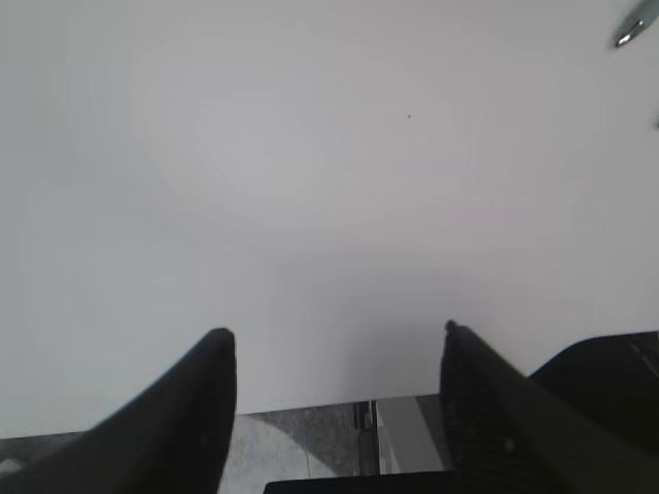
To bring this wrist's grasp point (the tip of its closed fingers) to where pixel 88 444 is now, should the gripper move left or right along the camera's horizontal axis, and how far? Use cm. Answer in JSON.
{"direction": "left", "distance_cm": 3.7}

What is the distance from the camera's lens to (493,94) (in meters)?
0.299

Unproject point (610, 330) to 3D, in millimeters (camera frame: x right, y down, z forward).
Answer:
(167, 60, 306)

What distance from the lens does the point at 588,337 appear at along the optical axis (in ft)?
1.004

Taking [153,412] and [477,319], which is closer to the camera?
[153,412]

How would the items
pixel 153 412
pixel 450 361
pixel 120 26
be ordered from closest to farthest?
pixel 153 412, pixel 450 361, pixel 120 26

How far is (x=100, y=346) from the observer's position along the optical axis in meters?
0.307

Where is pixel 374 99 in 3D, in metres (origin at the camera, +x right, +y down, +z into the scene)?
(0.026, -0.077, 0.300)

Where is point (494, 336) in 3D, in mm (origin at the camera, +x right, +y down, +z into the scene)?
(99, 64, 306)

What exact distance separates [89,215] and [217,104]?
10.1 centimetres

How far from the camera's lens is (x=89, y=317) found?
0.306 m

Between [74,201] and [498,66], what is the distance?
262 millimetres

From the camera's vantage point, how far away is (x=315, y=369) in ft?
1.008

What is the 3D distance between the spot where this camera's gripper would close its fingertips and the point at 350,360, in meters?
0.193

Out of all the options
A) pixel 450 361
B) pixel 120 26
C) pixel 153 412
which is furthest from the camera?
pixel 120 26

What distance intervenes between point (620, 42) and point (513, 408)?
287 mm

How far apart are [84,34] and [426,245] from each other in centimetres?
23.6

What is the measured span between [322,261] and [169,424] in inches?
8.94

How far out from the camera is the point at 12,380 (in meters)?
0.308

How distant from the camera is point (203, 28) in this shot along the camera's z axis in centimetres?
29.8

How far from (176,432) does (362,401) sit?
26.5cm

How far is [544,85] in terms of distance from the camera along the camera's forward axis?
0.982 feet

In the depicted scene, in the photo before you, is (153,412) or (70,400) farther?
(70,400)

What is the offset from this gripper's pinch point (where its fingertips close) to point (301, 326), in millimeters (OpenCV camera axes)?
(-20, 27, 185)

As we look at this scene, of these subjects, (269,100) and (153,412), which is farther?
(269,100)

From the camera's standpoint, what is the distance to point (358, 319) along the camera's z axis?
1.002ft

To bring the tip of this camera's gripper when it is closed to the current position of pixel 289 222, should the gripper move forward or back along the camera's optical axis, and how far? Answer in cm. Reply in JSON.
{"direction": "forward", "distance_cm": 18.2}
